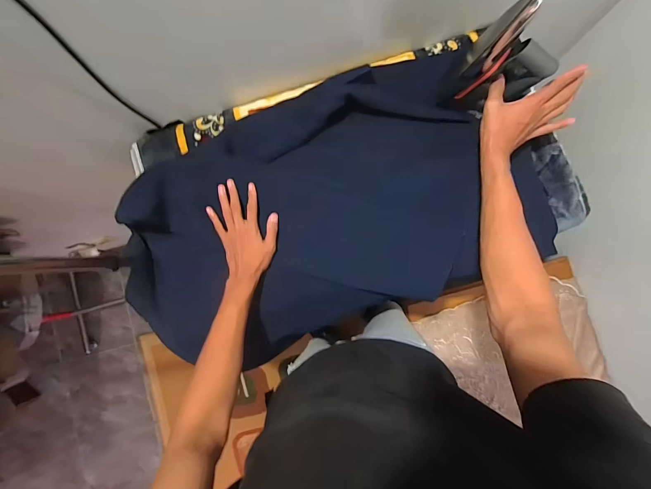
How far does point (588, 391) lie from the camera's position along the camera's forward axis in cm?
25.5

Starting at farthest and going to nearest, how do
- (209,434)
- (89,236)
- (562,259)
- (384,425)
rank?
(89,236) → (562,259) → (209,434) → (384,425)

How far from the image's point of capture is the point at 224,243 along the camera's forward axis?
57.5 centimetres

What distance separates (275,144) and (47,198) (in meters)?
0.967

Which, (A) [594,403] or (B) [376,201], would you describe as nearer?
(A) [594,403]

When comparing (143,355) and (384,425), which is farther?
(143,355)

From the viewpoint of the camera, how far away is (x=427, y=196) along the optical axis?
2.127 ft

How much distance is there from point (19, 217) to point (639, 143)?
168.9 cm

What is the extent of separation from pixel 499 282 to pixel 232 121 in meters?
0.539

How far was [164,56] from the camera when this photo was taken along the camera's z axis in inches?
20.63

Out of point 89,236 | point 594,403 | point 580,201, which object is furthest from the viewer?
point 89,236

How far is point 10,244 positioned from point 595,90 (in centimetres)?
172.6

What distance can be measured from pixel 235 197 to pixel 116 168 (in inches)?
37.44

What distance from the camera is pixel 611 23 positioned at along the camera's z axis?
0.657 m

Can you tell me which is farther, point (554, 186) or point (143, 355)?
point (143, 355)

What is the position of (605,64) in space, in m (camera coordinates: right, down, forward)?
(0.614, -0.394, 0.681)

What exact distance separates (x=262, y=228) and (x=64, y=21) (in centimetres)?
37.4

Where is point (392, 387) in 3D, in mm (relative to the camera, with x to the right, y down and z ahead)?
(85, 183, 396)

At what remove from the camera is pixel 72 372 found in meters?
1.580

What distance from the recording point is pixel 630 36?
62.1 cm

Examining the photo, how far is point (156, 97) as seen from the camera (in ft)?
1.835

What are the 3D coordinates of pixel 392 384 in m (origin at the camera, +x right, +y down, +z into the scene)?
(0.087, 0.182, 0.404)

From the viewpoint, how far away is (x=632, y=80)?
62.8cm
